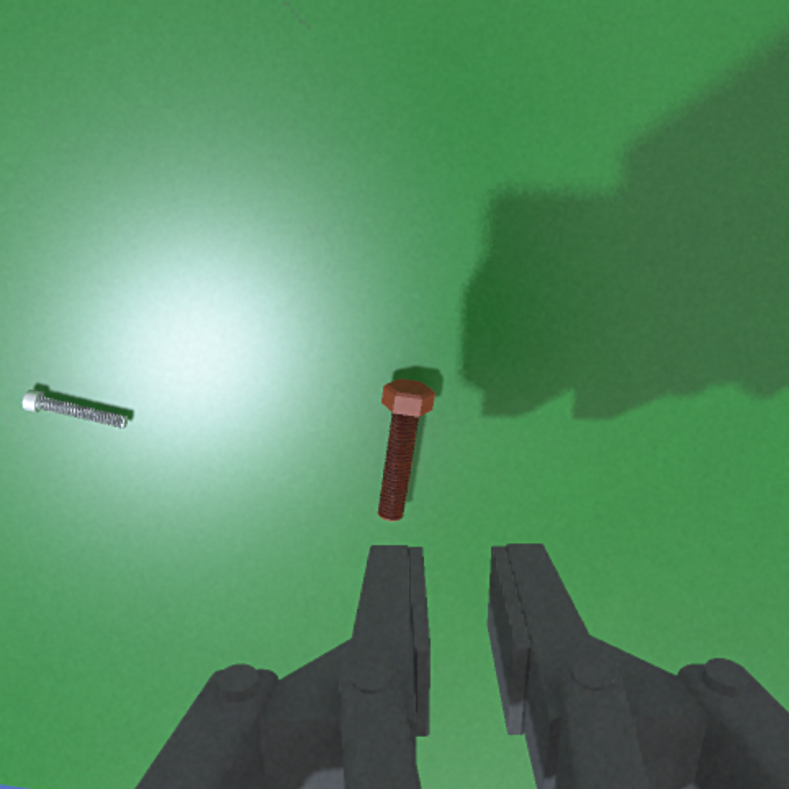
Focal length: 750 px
Operator: Figure out the three-component gripper-frame offset to the bolt at (x=59, y=406). Use millimetres.
Robot: 81 mm left, 9 mm up and 53 mm forward.
Operator: Which direction, left or right, aligns the end effector with the spot at pixel (x=739, y=580)?
Robot: Right.
Operator: TCP to the spot at pixel (x=334, y=17), side/vertical/depth components (millimetres)?
Robot: 20 mm left, 82 mm up and 53 mm forward.
Operator: how far are the fingertips from the bolt at (x=401, y=442) (millimetres)?
Robot: 45 mm.
Operator: In the direction the fingers point, how far is the spot at pixel (x=601, y=531) ahead of the jaws (millimetres)?
Robot: 49 mm.
